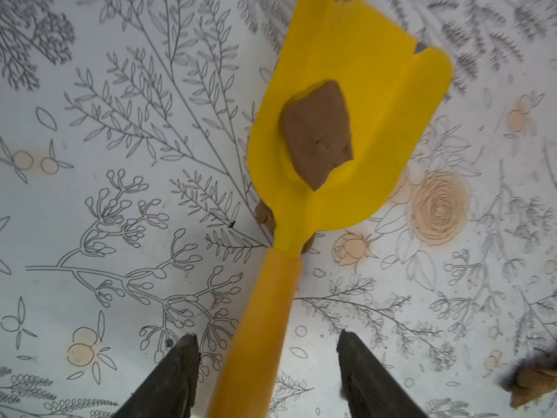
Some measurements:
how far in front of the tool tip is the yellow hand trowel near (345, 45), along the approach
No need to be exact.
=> Approx. 2 inches.
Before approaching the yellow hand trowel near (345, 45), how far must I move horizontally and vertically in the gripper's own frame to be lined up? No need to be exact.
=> 1 inch to the right, 4 inches up.
